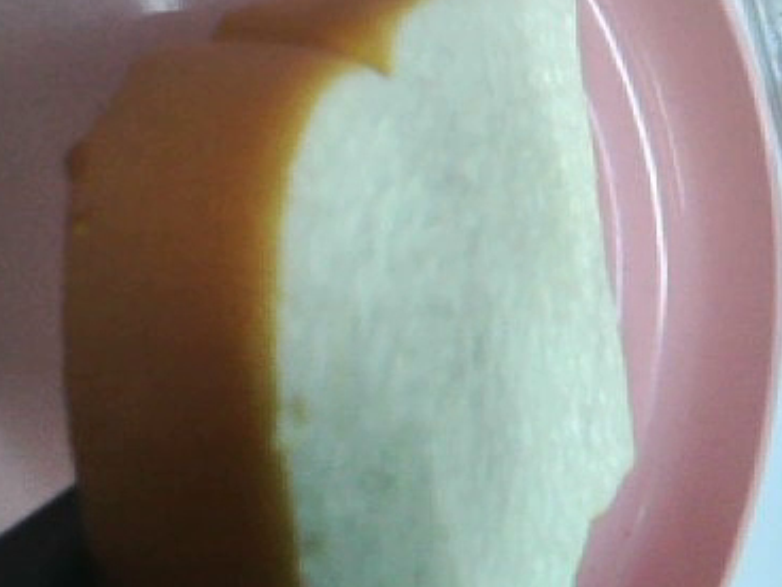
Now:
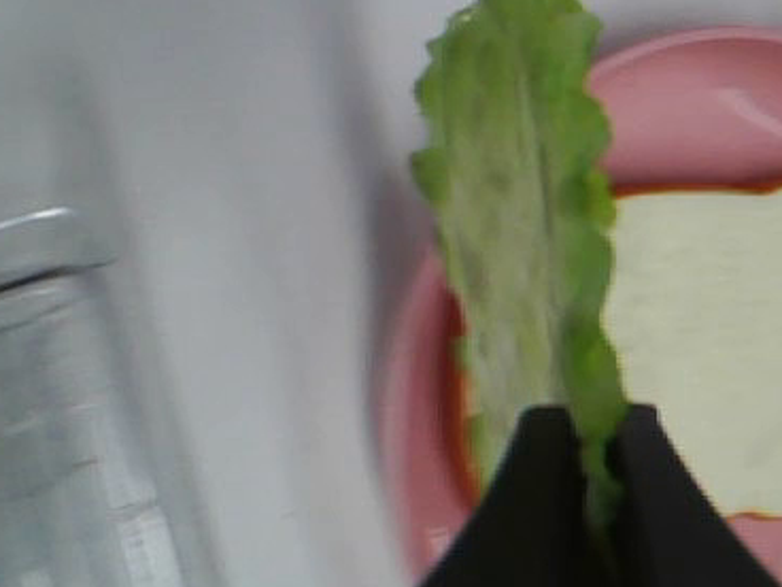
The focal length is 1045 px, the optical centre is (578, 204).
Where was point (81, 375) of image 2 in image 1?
out of view
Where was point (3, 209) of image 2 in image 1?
out of view
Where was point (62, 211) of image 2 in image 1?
out of view
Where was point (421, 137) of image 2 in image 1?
out of view
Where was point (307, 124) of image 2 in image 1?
out of view
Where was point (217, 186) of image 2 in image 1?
out of view
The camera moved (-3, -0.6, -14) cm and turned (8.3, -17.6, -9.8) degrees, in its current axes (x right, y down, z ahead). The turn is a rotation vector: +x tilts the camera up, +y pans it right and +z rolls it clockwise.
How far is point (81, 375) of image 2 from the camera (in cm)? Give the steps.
In image 1: out of view, so can't triangulate
Depth by eye ~ 25.3 cm
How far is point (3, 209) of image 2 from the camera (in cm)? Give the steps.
In image 1: out of view, so can't triangulate
Depth by eye ~ 24.6 cm
